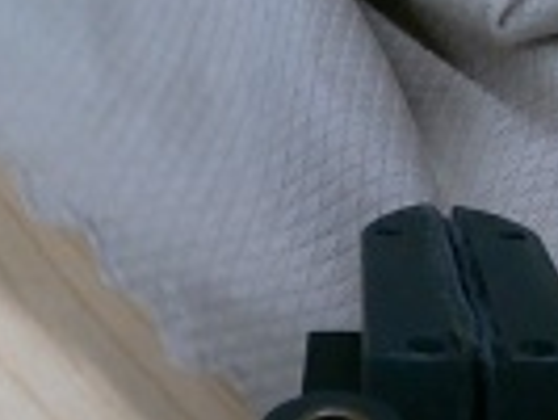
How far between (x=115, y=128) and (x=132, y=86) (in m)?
0.012

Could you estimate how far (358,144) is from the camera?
0.366 ft

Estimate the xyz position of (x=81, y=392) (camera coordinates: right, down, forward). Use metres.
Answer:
(-0.028, 0.027, 0.135)

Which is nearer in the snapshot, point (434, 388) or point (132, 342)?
point (434, 388)

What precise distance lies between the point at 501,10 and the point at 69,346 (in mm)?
79

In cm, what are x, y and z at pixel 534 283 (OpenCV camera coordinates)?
(2.5, 0.7, 8.7)

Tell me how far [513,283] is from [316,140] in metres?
0.036

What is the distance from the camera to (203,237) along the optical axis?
113 mm

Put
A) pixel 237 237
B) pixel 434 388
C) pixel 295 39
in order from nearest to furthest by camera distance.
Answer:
pixel 434 388 → pixel 237 237 → pixel 295 39

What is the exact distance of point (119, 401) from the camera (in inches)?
5.26

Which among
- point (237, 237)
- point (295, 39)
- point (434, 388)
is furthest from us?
point (295, 39)

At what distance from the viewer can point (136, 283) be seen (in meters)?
0.119

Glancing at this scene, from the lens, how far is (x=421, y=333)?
0.078 m

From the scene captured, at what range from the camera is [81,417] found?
13.3cm

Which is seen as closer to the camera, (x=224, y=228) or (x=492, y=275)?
(x=492, y=275)

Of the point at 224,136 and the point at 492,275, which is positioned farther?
the point at 224,136

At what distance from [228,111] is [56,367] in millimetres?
46

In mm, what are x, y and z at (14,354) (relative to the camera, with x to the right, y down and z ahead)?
(-39, 22, 139)

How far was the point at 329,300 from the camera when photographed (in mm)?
103

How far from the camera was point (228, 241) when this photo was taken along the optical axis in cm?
11.1

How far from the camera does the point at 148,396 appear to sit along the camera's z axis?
0.438ft

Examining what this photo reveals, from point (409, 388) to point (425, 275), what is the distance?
1.5 cm

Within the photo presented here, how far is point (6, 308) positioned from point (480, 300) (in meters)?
0.083
